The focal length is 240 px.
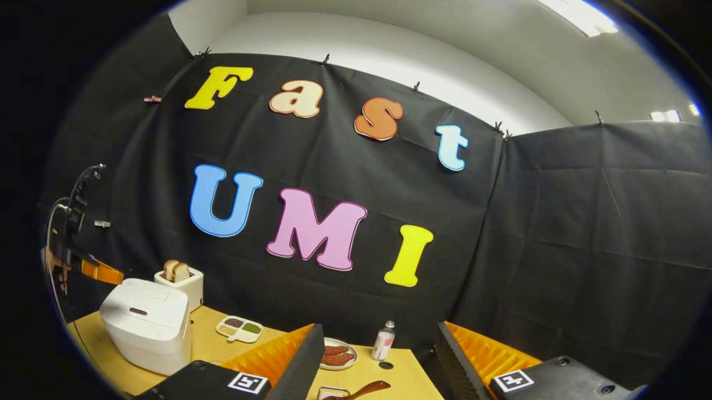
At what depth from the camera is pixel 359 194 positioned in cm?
98.0

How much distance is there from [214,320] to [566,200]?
1569 mm

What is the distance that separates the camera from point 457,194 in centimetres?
106.9

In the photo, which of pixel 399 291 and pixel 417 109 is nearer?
pixel 399 291

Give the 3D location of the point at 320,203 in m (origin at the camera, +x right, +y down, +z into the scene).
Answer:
(-0.146, 0.014, 0.947)

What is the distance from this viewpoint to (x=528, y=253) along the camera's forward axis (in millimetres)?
764

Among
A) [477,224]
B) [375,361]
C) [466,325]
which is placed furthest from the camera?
[477,224]

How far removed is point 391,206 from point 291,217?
0.425 m

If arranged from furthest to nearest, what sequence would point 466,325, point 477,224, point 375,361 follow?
point 477,224 > point 466,325 > point 375,361

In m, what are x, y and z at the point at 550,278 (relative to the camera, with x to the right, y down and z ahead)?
(0.756, 0.327, 0.613)

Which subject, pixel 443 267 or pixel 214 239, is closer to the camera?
pixel 214 239

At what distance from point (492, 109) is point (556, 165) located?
2.735 ft

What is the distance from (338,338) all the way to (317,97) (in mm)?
1267

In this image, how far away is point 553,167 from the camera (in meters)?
0.808

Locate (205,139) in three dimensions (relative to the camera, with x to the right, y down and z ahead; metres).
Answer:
(-0.696, -0.334, 0.861)

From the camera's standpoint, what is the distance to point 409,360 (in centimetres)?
63.8

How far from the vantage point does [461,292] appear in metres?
0.970

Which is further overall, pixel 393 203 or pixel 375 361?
pixel 393 203

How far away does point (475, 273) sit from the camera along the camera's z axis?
94.6 centimetres

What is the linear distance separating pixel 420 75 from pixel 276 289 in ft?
5.232

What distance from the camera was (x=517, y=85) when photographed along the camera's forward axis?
1.598 m

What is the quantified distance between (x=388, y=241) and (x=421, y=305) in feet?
1.261

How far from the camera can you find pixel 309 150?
0.970 meters
